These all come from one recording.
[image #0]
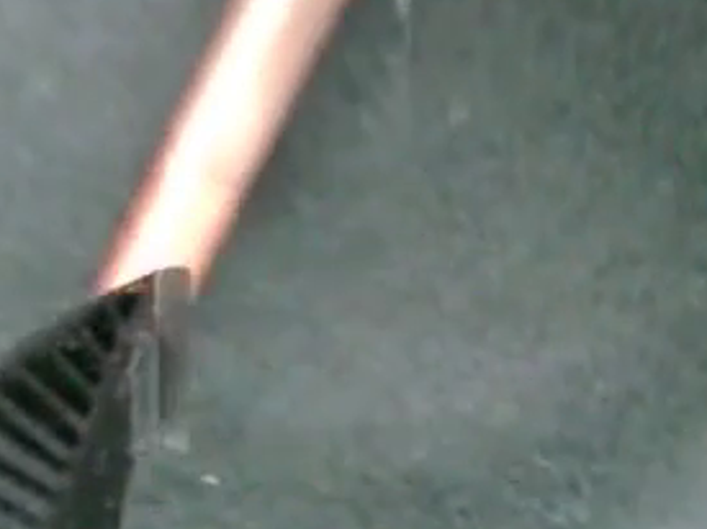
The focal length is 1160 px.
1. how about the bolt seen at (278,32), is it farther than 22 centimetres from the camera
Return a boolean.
false
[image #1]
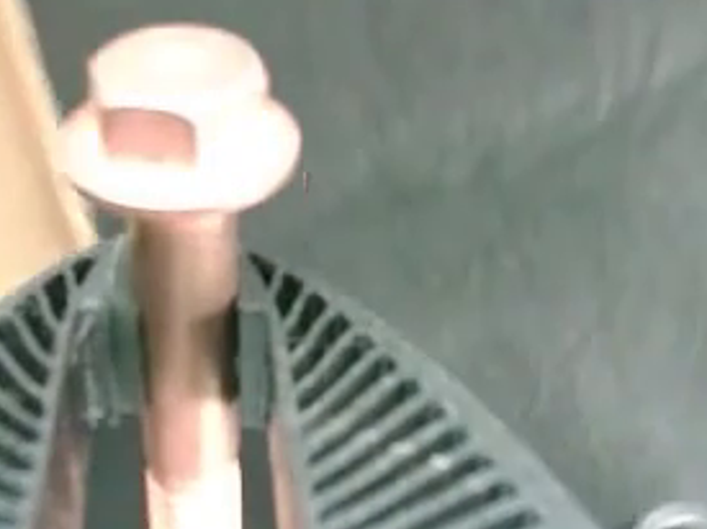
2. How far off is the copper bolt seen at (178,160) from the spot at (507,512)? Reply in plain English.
About 4.3 centimetres, straight-line.
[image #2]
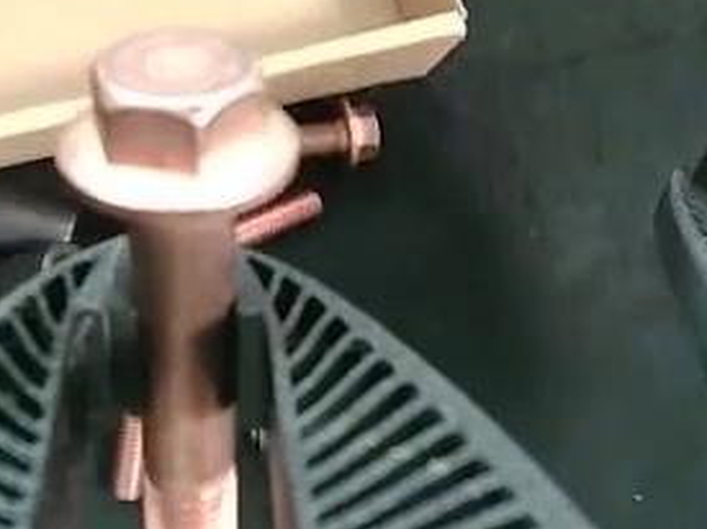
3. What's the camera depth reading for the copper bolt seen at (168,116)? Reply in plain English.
10.5 centimetres or so.
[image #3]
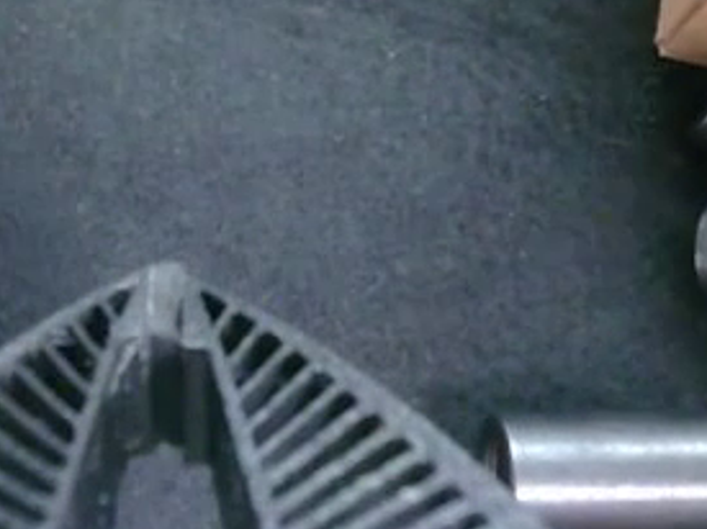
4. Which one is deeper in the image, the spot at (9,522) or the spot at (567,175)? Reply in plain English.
It's the spot at (567,175).
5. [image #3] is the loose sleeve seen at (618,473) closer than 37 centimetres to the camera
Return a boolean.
true
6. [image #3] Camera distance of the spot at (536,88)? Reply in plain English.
Close to 21.4 centimetres.
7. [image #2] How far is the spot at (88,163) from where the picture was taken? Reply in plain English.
11.0 centimetres from the camera.
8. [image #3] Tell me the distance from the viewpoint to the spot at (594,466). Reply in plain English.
About 18.1 centimetres.
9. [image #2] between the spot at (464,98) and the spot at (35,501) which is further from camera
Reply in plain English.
That would be the spot at (464,98).
